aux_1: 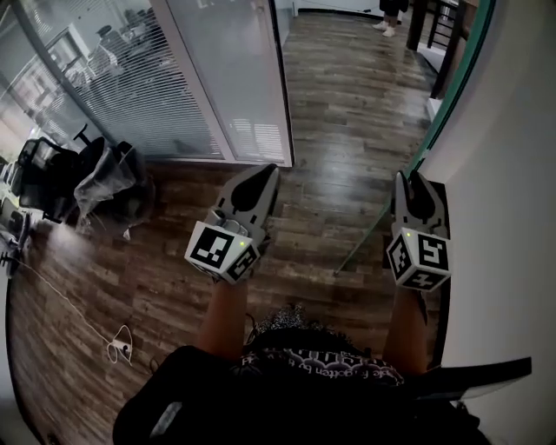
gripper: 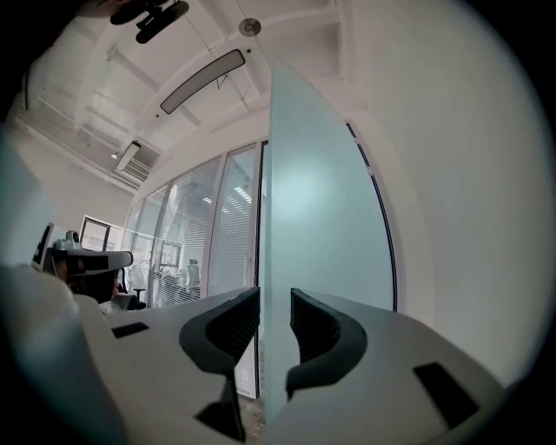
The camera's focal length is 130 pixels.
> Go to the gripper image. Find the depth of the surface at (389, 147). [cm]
77.5
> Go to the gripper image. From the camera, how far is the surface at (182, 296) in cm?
102.7
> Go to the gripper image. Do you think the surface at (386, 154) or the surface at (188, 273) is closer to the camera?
surface at (386, 154)
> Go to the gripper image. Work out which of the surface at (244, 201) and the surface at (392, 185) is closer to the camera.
surface at (392, 185)
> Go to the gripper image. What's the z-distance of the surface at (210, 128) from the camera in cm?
183.1
